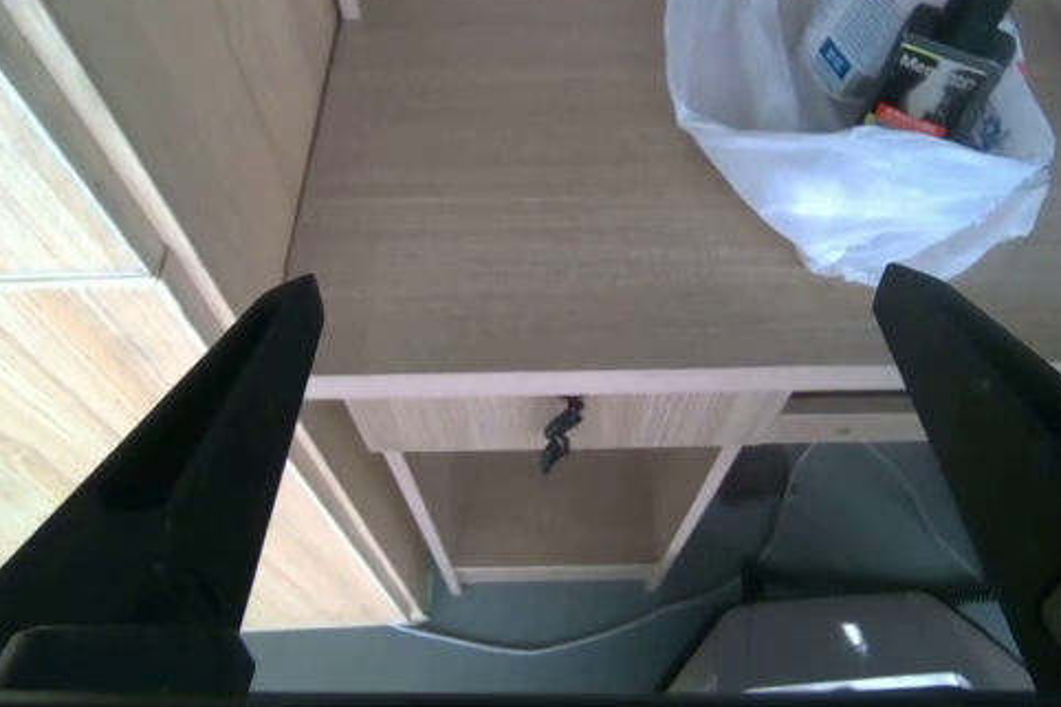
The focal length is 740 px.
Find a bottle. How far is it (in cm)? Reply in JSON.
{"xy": [952, 56], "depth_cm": 41.5}
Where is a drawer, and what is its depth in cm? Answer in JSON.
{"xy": [663, 419], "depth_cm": 49.9}
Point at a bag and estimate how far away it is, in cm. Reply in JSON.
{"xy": [877, 194], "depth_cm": 40.2}
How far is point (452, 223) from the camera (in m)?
0.467
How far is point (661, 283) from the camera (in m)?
0.441
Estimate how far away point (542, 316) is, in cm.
42.9
